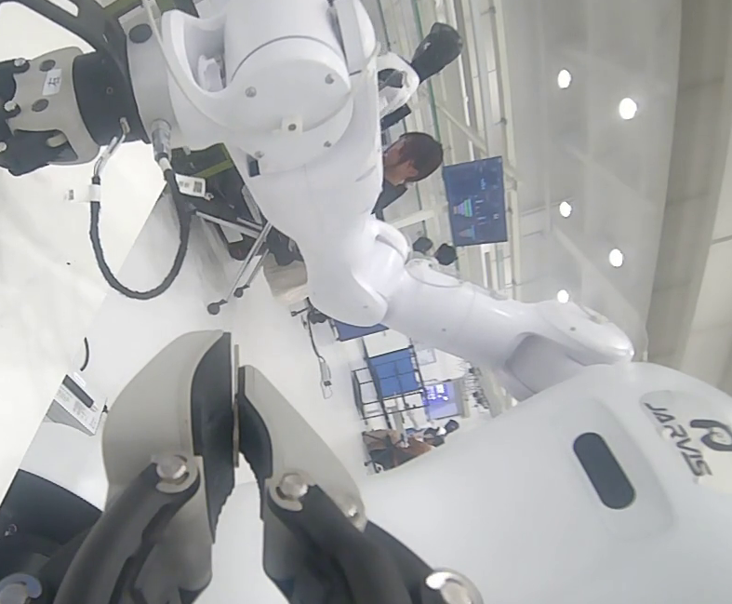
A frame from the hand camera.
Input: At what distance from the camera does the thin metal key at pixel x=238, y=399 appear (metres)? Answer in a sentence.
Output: From the viewpoint of this photo, the thin metal key at pixel x=238, y=399 is 0.11 m away.
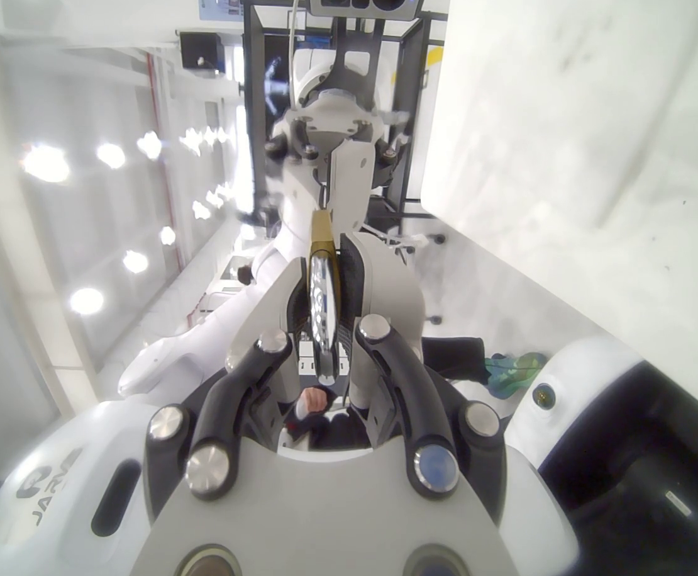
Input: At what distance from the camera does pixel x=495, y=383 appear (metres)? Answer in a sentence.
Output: From the viewpoint of this photo, pixel x=495, y=383 is 1.11 m away.
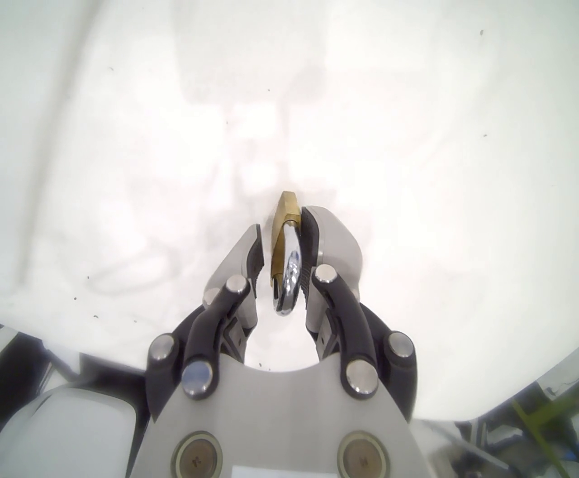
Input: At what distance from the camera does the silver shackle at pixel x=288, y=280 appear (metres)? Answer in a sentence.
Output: From the viewpoint of this photo, the silver shackle at pixel x=288, y=280 is 0.07 m away.
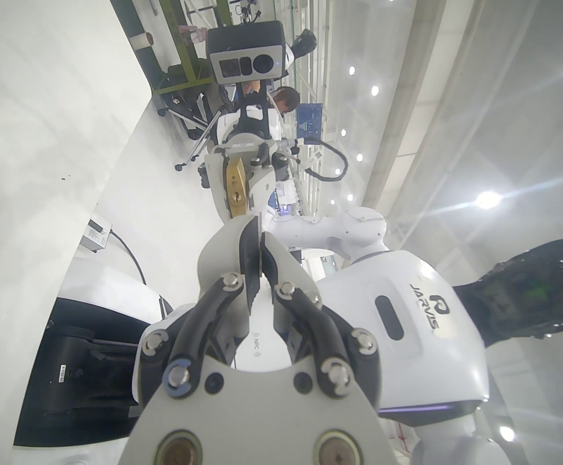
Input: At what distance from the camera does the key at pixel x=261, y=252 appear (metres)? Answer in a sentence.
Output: From the viewpoint of this photo, the key at pixel x=261, y=252 is 0.12 m away.
